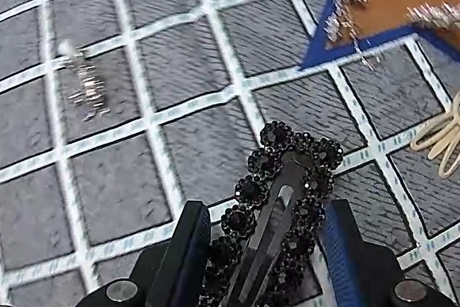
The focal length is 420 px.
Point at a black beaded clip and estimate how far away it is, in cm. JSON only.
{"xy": [256, 263], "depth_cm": 11.9}
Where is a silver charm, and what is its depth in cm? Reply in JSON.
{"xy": [88, 92], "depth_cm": 16.3}
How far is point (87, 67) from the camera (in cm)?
16.8
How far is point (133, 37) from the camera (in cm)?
17.6
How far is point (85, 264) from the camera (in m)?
0.132
